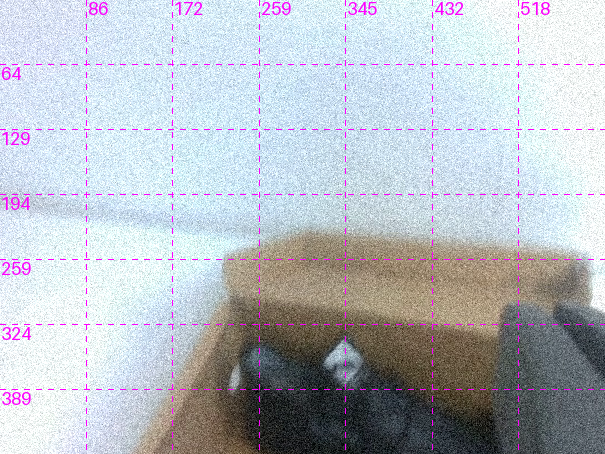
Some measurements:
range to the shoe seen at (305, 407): 24.6 inches
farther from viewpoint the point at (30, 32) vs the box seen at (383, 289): the point at (30, 32)
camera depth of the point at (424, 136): 29.9 inches
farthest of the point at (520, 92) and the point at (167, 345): the point at (167, 345)
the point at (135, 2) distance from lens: 30.5 inches
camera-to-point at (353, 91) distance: 29.5 inches
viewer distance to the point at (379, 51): 27.7 inches
